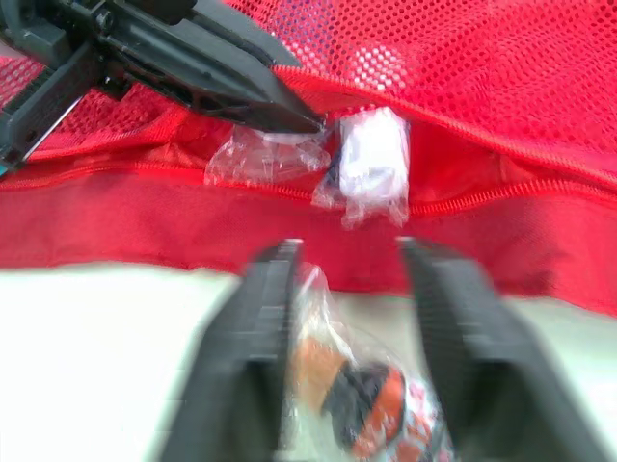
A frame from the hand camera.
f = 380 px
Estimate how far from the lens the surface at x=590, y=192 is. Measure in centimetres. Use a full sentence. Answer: Looking through the camera, the surface at x=590, y=192 is about 12.5 cm away.
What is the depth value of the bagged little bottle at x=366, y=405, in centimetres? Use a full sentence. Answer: The z-distance from the camera to the bagged little bottle at x=366, y=405 is 10.7 cm.
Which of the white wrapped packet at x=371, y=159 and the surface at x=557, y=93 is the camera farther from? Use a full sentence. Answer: Of the white wrapped packet at x=371, y=159 and the surface at x=557, y=93, the more distant from the viewpoint is the surface at x=557, y=93.
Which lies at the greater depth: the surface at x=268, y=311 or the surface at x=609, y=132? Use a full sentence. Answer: Ranking the surface at x=268, y=311 and the surface at x=609, y=132 by depth, the farther comes out as the surface at x=609, y=132.
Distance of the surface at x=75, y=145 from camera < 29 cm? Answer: yes
